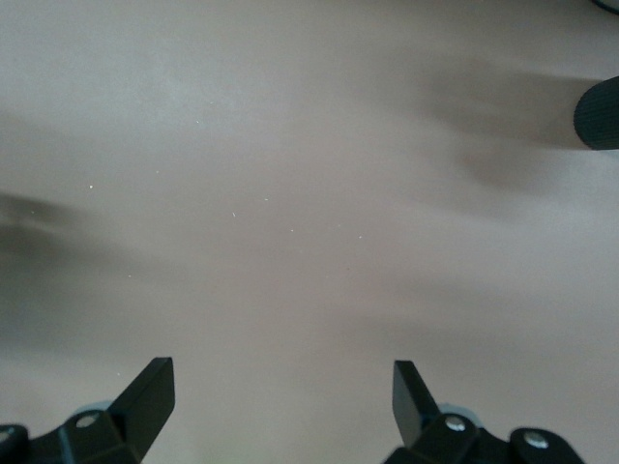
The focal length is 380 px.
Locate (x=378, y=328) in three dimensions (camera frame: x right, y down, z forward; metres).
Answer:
(0.104, 0.148, 0.584)

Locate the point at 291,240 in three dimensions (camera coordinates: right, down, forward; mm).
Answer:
(-31, 10, 563)

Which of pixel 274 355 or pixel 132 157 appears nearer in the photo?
pixel 132 157

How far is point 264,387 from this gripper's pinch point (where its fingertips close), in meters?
0.486

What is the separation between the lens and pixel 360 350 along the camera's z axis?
0.591 metres

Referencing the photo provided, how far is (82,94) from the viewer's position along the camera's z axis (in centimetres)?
53.3

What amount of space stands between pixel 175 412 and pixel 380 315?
0.377 m

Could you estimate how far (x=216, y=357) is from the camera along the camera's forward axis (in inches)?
23.60

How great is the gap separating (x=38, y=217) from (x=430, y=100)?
60.9cm

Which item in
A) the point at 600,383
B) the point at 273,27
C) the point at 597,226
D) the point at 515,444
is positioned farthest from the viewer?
the point at 600,383

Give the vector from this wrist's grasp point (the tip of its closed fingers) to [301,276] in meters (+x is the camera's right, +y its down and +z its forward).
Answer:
(-0.006, 0.007, 0.409)

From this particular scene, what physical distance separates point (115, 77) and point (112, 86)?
0.51 inches

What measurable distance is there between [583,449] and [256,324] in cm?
57.2

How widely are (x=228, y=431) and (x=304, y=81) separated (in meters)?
0.569

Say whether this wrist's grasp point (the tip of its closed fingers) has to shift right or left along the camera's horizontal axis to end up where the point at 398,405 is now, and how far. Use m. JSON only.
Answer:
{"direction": "right", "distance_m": 0.043}

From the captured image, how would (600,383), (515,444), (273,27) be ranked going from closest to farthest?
1. (515,444)
2. (273,27)
3. (600,383)

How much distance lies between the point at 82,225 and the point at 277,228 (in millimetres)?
298

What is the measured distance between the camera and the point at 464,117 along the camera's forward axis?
0.526 metres

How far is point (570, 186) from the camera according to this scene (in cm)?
53.8

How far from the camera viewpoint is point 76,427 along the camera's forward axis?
0.335 feet

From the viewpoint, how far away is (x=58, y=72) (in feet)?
1.735

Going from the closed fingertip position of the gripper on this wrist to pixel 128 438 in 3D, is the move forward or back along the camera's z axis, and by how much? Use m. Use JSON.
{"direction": "back", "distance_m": 0.050}

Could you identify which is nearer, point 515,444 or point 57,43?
point 515,444

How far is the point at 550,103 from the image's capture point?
51.9 cm

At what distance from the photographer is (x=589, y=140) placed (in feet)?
1.667

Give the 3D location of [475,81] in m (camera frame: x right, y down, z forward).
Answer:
(0.227, -0.211, 0.517)

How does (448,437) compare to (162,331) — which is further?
(162,331)
